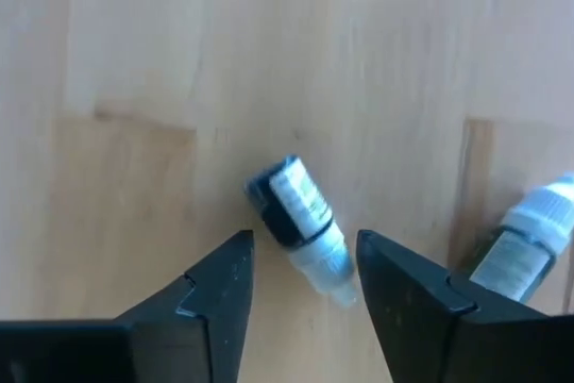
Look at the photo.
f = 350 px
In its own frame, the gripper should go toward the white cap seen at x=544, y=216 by 7 centimetres right and 1 centimetre up.
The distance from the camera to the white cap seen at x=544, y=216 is 10 centimetres.
